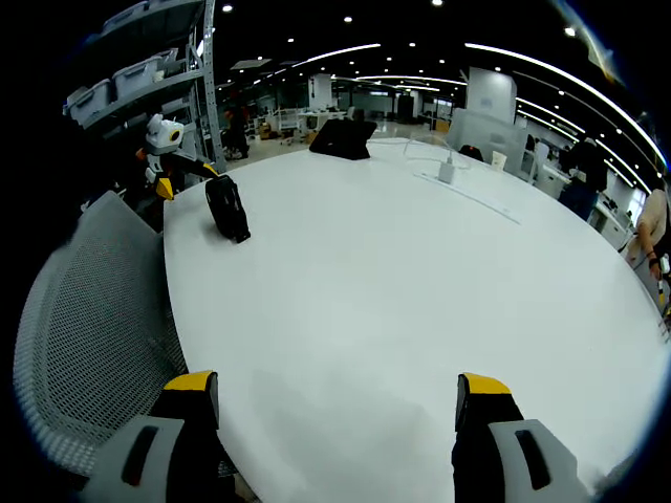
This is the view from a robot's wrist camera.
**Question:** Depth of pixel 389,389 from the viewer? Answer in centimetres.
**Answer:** I'd say 15.4 centimetres.

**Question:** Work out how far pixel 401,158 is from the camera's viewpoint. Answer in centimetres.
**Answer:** Approximately 58.9 centimetres.

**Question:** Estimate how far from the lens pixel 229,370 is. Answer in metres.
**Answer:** Pixel 229,370 sits about 0.164 metres away.

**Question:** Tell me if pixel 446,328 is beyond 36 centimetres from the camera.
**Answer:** no

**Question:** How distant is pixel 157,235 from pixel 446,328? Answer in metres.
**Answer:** Best guess: 0.516 metres.

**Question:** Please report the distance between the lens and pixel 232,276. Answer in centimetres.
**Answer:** Somewhere near 24.9 centimetres.

